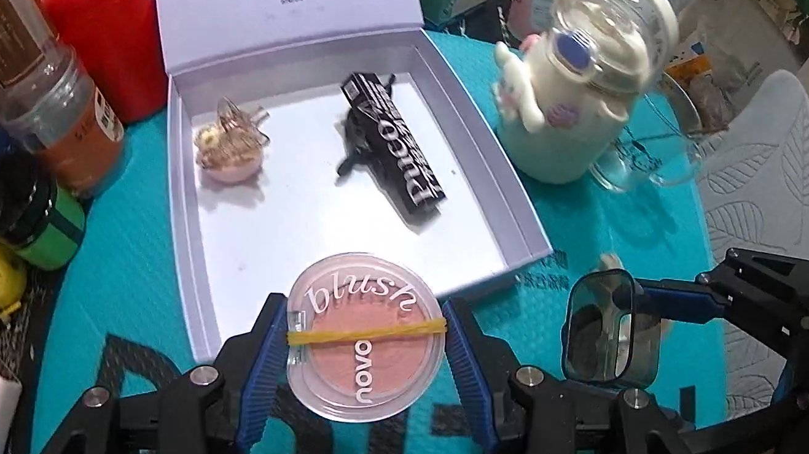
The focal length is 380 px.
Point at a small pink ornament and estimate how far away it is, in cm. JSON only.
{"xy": [231, 153], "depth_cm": 25.7}
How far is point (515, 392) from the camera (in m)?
0.07
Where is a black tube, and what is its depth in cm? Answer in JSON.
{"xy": [395, 153], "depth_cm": 26.6}
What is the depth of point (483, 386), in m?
0.08
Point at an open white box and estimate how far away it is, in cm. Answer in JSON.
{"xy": [512, 183], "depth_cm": 24.5}
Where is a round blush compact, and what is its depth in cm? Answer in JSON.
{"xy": [363, 335], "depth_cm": 11.0}
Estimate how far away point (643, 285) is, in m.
0.14
